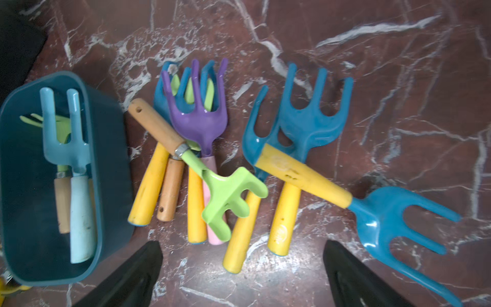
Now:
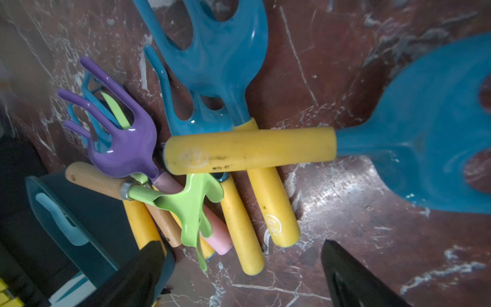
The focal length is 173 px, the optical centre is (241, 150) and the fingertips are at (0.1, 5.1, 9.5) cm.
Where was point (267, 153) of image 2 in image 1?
[319, 185]
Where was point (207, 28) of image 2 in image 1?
[315, 111]
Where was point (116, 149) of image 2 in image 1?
[191, 118]
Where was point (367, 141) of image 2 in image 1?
[362, 208]
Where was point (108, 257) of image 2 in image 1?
[97, 192]
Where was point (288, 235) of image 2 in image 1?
[285, 246]
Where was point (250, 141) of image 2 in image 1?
[314, 174]
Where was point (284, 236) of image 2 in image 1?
[282, 246]
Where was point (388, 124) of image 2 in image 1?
[371, 204]
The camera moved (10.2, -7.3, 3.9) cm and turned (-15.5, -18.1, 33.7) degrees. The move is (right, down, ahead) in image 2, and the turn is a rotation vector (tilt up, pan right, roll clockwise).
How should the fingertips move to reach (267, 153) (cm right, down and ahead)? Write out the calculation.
Match in image 1: (319, 185)
Lens distortion: small
Corrected for the turn = (319, 185) rotated by (15.5, 18.1, -33.7) degrees = (392, 62)
Disparity in x = 392 − 267 = 125 px
Pixels from centre = 392 − 241 = 151 px
Depth = (focal length × move right − pixels from centre × move ahead) ÷ disparity = (173 × 10.2 − 151 × 3.9) ÷ 125 = (1764.6 − 588.9) ÷ 125 = 1175.7 ÷ 125 = 9.4 cm
Right of the camera = (x − centre x) × depth ÷ focal length = (267 − 241) × 9.4 ÷ 173 = 1.4 cm
Down from the camera = (y − centre y) × depth ÷ focal length = (153 − 150) × 9.4 ÷ 173 = 0.2 cm
Offset = (right, down, depth) − fingertips = (1.4, 0.2, 9.4) − (0.1, 5.1, 9.5) = (1.3, -4.9, -0.1) cm
Between the fingers? no
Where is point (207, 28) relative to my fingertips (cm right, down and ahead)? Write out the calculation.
Match in image 1: (315, 111)
Lens distortion: small
Corrected for the turn = (315, 111) rotated by (15.5, 18.1, -33.7) degrees = (341, -24)
Disparity in x = 341 − 207 = 134 px
Pixels from centre = 341 − 241 = 100 px
Depth = (focal length × move right − pixels from centre × move ahead) ÷ disparity = (173 × 10.2 − 100 × 3.9) ÷ 134 = (1764.6 − 390) ÷ 134 = 1374.6 ÷ 134 = 10.3 cm
Right of the camera ≈ -2.0 cm
Down from the camera ≈ -6.8 cm
Offset = (right, down, depth) − fingertips = (-2.0, -6.8, 10.3) − (0.1, 5.1, 9.5) = (-2.1, -11.9, 0.8) cm
Between the fingers? no
